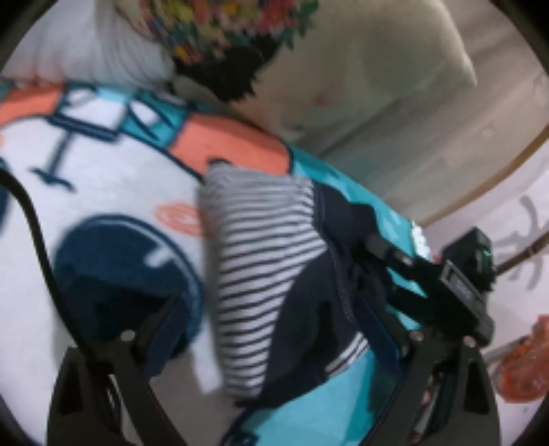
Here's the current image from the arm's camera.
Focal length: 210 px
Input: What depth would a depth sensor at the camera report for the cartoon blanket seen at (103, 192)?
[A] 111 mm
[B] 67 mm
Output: [A]
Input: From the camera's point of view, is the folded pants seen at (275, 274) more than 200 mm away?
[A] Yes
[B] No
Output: [B]
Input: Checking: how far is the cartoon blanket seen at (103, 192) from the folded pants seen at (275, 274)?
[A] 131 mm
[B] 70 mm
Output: [A]
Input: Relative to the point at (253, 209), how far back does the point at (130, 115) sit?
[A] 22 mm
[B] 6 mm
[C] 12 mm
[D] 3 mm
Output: [A]
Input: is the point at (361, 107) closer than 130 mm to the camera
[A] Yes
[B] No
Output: [B]
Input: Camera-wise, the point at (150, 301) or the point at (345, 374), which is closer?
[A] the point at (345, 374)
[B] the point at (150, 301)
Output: [B]
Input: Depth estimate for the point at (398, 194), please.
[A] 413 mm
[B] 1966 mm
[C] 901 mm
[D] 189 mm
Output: [A]
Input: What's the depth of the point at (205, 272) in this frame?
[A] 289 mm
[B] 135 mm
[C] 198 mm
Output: [B]
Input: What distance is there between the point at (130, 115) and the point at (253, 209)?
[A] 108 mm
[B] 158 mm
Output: [B]
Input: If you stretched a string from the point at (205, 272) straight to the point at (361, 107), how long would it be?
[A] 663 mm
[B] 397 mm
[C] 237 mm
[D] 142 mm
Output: [C]
